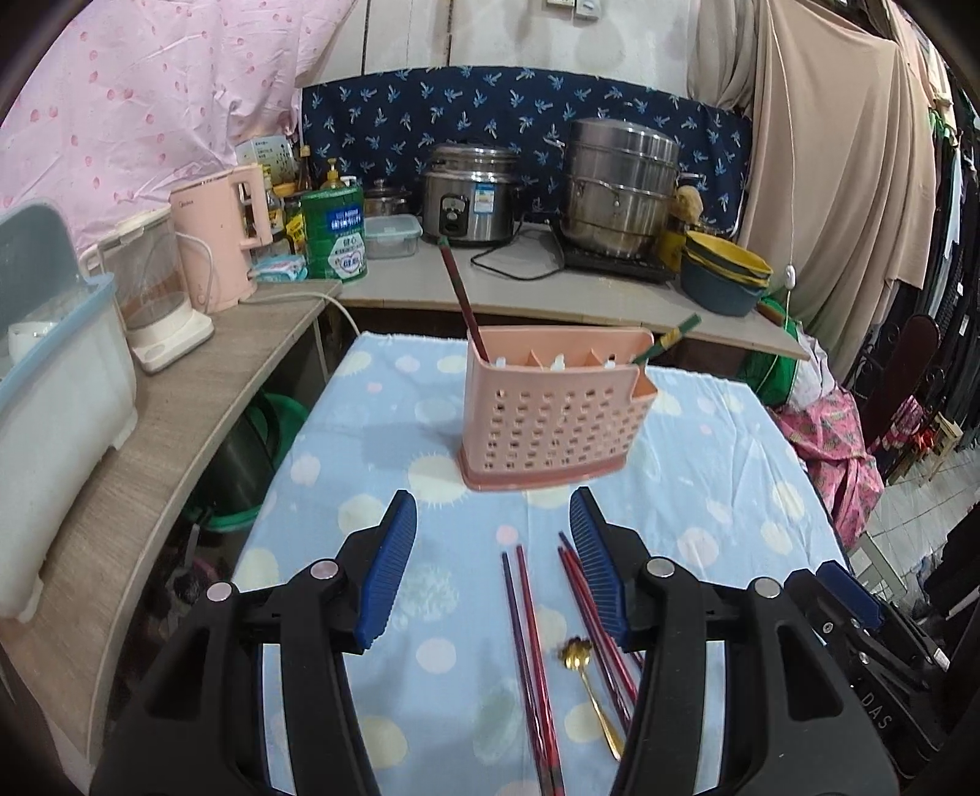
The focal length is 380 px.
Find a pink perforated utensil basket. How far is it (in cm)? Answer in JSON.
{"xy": [539, 427], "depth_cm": 32.0}
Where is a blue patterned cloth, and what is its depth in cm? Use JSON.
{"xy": [383, 122], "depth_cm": 89.9}
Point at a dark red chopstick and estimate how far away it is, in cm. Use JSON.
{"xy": [539, 678], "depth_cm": 22.4}
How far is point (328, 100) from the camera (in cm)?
82.6
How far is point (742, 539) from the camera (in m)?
0.32
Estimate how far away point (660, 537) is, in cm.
32.9
